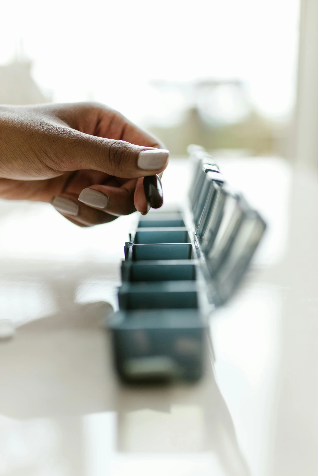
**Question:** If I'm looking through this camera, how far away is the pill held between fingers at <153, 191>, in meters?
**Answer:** Roughly 0.262 m

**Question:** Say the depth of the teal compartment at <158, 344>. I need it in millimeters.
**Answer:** Roughly 195 mm

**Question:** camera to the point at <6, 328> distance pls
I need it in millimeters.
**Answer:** Roughly 237 mm

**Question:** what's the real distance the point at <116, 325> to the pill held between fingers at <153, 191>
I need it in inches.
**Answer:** Roughly 3.5 in

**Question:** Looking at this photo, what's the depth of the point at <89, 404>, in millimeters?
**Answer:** Roughly 194 mm

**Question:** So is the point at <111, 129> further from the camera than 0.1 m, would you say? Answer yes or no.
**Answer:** Yes

